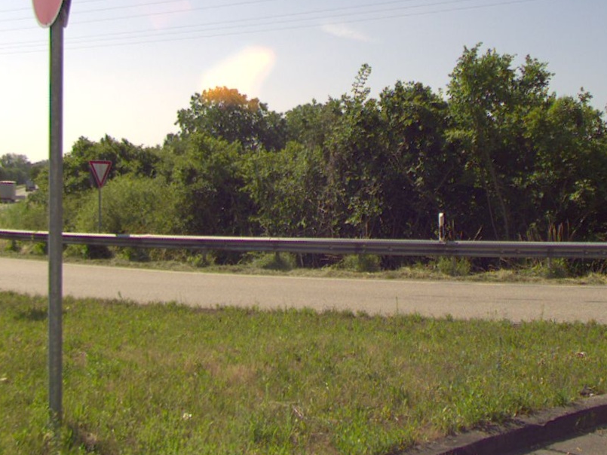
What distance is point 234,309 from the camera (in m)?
9.62

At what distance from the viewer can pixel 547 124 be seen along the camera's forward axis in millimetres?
22788

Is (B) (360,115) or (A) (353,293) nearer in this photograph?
(A) (353,293)

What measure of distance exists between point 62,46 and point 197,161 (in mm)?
25243

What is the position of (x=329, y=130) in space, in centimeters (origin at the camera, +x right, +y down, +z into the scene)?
(86, -310, 2476)

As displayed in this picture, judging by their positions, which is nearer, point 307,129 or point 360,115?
point 360,115

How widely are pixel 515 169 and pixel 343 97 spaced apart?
6041mm

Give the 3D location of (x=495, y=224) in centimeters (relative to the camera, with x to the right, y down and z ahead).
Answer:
(641, -11, 2529)

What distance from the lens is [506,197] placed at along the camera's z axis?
23878 millimetres

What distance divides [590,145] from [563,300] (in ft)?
31.7

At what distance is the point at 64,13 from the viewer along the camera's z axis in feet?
13.9

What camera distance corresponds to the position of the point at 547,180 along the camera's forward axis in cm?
2184

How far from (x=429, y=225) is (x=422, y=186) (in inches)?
92.2

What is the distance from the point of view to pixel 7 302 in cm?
1027

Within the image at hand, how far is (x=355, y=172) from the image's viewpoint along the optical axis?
25222 millimetres

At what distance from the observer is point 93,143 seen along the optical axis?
5593cm

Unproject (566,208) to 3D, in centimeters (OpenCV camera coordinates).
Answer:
(794, -58, 2283)

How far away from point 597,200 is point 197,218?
14699mm

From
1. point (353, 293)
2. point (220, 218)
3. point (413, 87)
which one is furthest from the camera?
point (220, 218)

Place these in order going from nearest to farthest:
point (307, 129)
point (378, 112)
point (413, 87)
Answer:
point (413, 87), point (307, 129), point (378, 112)

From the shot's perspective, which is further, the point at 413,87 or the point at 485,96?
the point at 413,87

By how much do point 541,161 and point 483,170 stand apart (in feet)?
8.07

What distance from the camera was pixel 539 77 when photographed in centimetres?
2110
